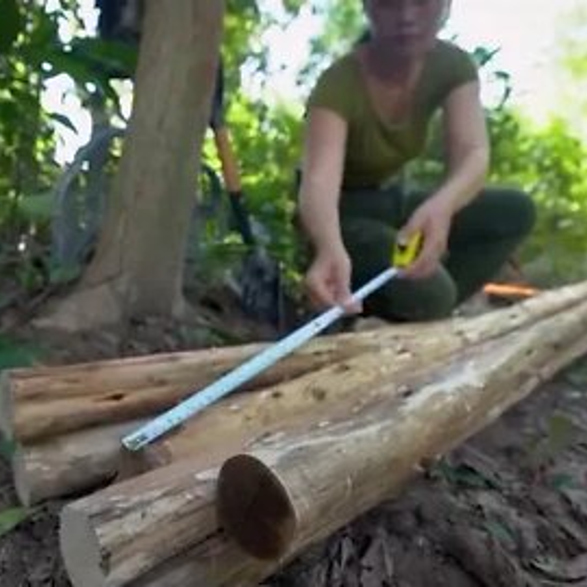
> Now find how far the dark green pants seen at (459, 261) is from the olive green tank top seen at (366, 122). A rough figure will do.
about 0.6 m
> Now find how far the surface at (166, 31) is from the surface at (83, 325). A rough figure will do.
about 0.6 m
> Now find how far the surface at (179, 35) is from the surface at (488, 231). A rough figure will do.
about 1.0 m
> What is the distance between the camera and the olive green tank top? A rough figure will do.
about 2.6 m
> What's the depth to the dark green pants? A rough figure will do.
about 3.1 m
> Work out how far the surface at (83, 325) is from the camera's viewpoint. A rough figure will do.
about 2.4 m
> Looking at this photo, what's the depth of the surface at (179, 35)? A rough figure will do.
about 2.5 m
